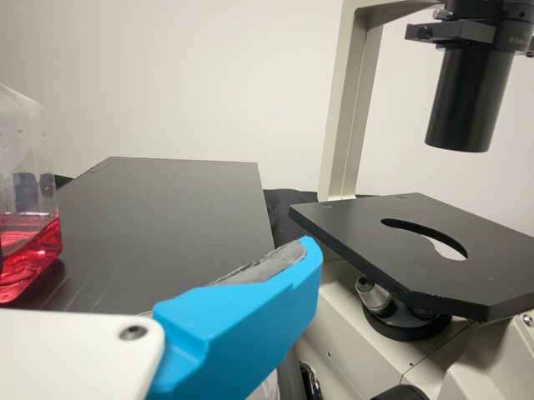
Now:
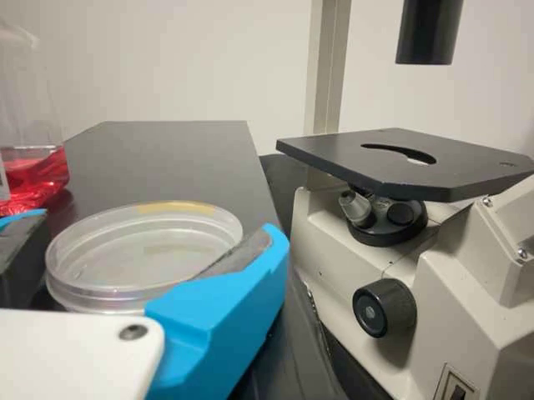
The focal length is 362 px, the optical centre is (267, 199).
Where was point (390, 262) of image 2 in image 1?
[411, 364]
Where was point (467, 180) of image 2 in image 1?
[506, 292]
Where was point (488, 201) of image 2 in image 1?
[529, 319]
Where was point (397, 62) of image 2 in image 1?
[427, 143]
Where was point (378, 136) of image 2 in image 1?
[399, 206]
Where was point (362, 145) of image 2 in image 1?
[382, 221]
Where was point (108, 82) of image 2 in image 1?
[123, 108]
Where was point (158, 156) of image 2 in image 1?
[163, 212]
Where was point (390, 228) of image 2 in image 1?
[410, 321]
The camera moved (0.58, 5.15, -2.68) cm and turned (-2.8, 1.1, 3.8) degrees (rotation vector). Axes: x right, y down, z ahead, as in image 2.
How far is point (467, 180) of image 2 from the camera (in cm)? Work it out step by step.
Match in image 1: (506, 292)
Lens distortion: small
Without the rotation = (506, 292) rotated by (2.8, -1.1, -3.8) degrees = (499, 257)
Disparity in y = 257 - 180 = 77 px
Pixels from centre = 257 - 199 = 58 px
Depth = (focal length * move down - pixels from centre * move ahead) / disparity = (362 * 5.15 - 58 * (-2.68)) / 77 = (1864.3 - (-155.44)) / 77 = 2019.74 / 77 = 26.2 cm
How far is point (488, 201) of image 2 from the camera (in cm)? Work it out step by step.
Match in image 1: (529, 319)
Lens distortion: small
Without the rotation = (529, 319) rotated by (2.8, -1.1, -3.8) degrees = (522, 281)
Disparity in y = 281 - 201 = 80 px
Pixels from centre = 281 - 199 = 82 px
Depth = (focal length * move down - pixels from centre * move ahead) / disparity = (362 * 5.15 - 82 * (-2.68)) / 80 = (1864.3 - (-219.76)) / 80 = 2084.06 / 80 = 26.1 cm
